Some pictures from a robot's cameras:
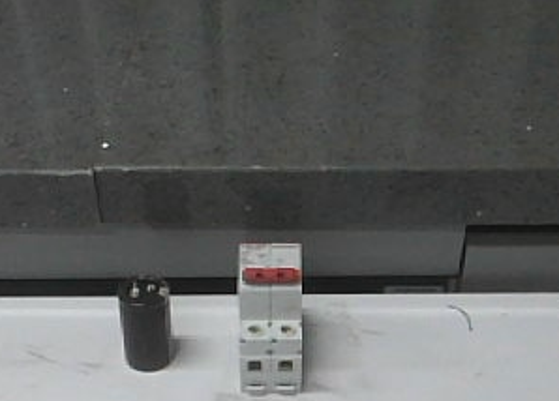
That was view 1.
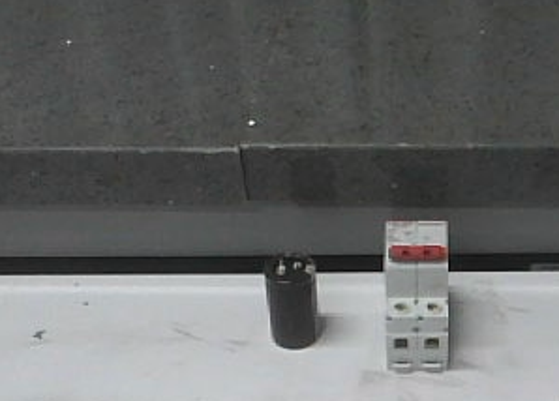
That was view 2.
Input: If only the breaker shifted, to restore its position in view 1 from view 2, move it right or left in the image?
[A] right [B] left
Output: B
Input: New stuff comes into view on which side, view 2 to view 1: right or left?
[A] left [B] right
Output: B
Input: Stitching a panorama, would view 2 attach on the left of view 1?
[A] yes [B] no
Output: A
